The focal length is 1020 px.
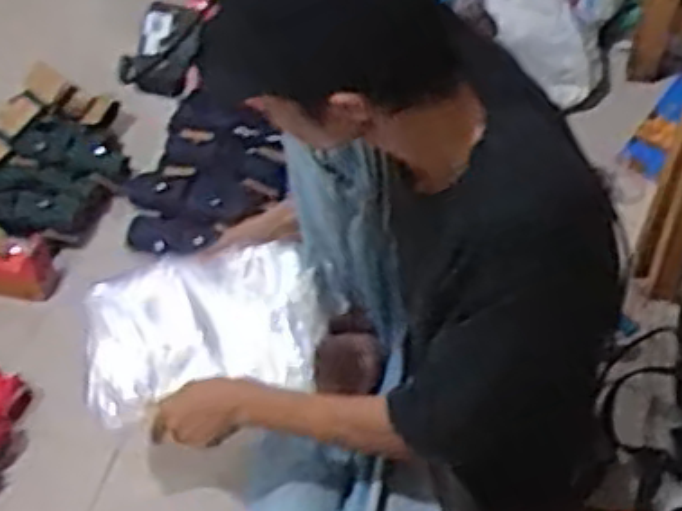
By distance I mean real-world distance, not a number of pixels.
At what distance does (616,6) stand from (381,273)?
0.837 m

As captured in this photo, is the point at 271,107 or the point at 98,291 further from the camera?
the point at 98,291

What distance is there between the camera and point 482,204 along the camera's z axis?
1081mm

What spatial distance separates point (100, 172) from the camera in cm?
151.4

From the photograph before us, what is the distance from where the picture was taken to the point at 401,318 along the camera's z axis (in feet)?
4.033

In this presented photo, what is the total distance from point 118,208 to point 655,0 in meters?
0.969

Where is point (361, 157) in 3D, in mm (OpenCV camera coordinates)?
(22, -104, 1086)

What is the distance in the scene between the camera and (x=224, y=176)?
148.5 centimetres

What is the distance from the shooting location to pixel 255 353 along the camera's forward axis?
3.943 ft

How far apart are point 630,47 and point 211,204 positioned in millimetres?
834

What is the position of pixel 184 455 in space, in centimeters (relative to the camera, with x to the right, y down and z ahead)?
(-19.5, 25.0, 127.8)

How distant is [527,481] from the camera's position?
1.378m

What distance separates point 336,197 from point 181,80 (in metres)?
0.310

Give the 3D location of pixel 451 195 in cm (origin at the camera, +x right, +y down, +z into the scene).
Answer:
(11.8, -6.3, 108.4)

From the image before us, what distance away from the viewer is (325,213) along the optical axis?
118.3cm

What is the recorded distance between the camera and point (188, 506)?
1.264 m

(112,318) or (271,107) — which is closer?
(271,107)

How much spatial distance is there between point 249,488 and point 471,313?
0.431 metres

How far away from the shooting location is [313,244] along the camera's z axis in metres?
1.241

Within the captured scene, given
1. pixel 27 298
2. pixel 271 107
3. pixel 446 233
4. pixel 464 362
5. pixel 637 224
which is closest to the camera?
pixel 271 107

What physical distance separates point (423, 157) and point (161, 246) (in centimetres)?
60.2

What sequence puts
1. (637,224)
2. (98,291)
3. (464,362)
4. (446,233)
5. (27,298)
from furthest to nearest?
(637,224)
(27,298)
(98,291)
(446,233)
(464,362)

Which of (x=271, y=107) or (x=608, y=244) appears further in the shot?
(x=608, y=244)
